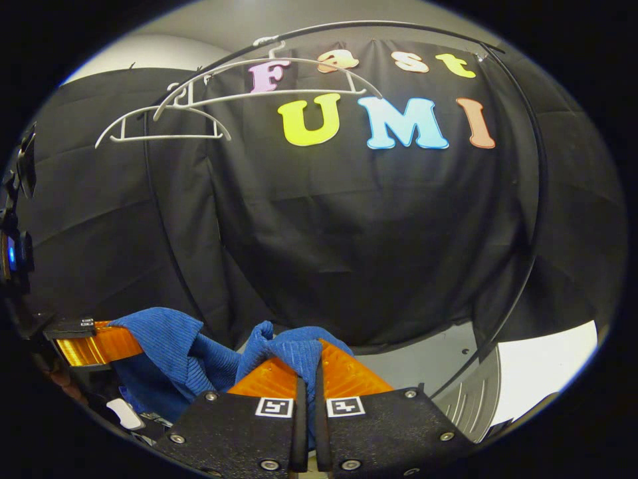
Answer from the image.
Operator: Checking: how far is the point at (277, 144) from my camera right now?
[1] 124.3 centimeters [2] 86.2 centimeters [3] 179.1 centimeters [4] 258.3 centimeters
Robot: 2
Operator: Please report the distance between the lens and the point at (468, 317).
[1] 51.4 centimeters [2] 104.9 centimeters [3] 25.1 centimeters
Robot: 2
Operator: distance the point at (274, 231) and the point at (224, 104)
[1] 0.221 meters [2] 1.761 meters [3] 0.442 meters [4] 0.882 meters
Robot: 4
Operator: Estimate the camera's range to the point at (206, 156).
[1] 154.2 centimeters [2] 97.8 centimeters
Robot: 2
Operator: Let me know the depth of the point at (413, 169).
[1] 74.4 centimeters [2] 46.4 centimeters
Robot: 1
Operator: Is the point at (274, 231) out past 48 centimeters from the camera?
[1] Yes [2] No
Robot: 1
